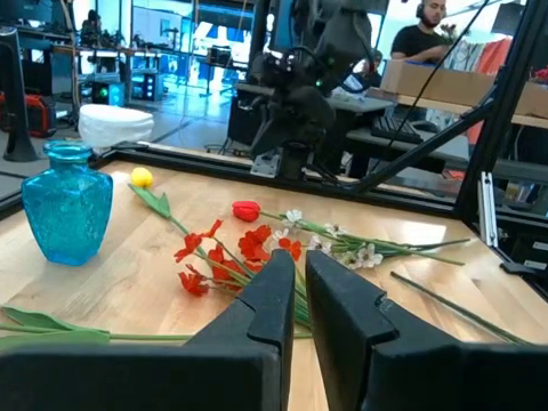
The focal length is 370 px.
From the viewpoint of this photo, the point at (392, 313) is 68 mm away.
The camera's distance to the point at (123, 51) comes out to 4290 mm.
The actual distance between the point at (474, 240) and the point at (392, 313) is close to 705 mm.
Seen from the camera, the point at (22, 343) lies at a depth of 280 mm.
The distance from the point at (22, 343) to the point at (123, 51) is 4710 mm.
The z-distance from the camera to the point at (289, 77) is 510 mm.
